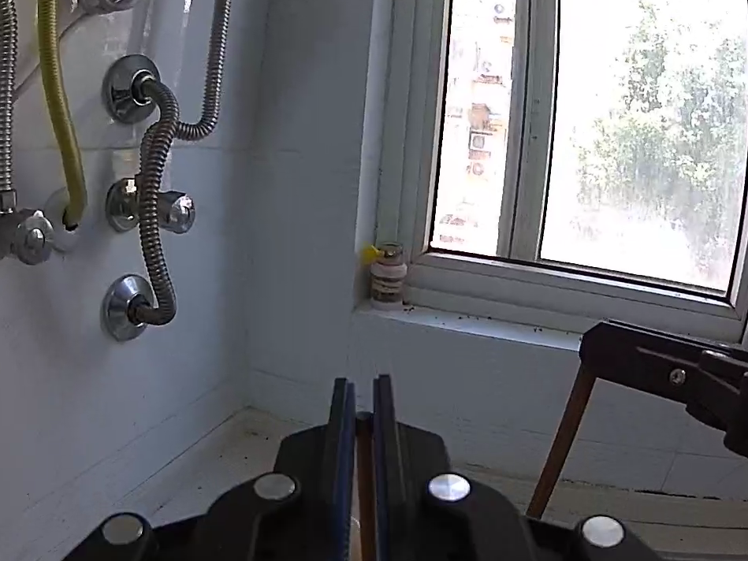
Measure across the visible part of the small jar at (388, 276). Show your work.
Real size ≈ 8.2 cm
Edge pixels: (388, 243), (388, 309)
Size in pixels = 309 - 243 = 66 px
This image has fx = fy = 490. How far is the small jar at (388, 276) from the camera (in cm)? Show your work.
Distance = focal length · real size / size in pixels = 490 · 8.2 / 66 = 60.9 cm
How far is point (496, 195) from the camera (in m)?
0.611
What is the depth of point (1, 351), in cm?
29.4
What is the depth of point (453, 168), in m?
0.620
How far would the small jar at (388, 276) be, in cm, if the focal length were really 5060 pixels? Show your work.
Distance = focal length · real size / size in pixels = 5060 · 8.2 / 66 = 628.7 cm
